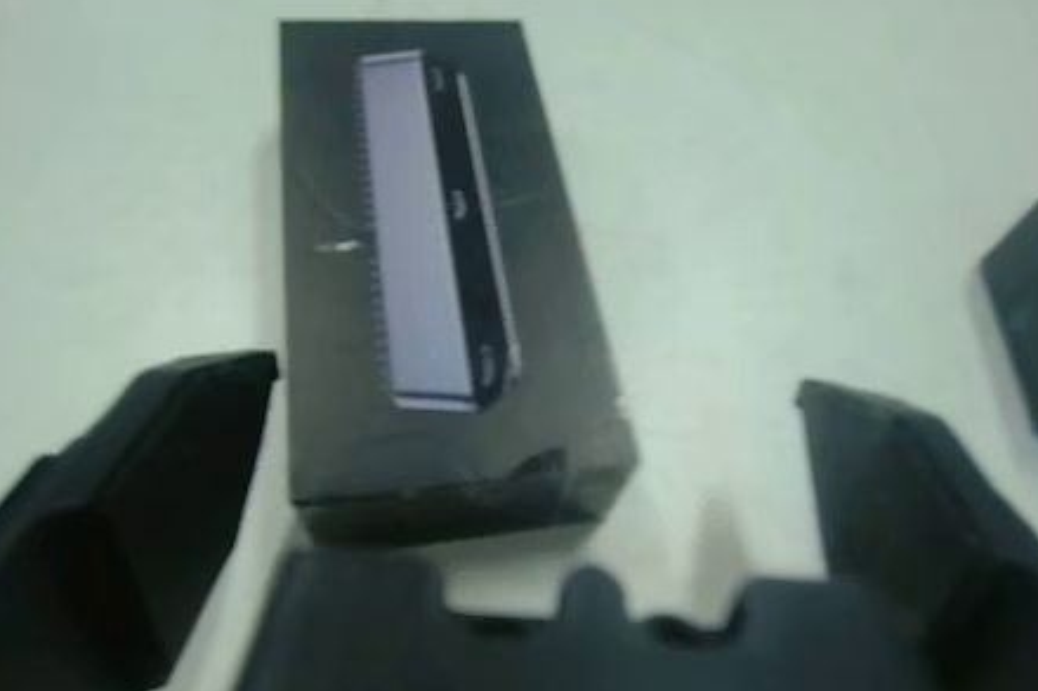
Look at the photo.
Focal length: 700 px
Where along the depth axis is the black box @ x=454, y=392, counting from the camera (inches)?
It's about 4.3 in away.
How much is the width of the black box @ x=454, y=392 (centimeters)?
Somewhere near 5.1 cm.
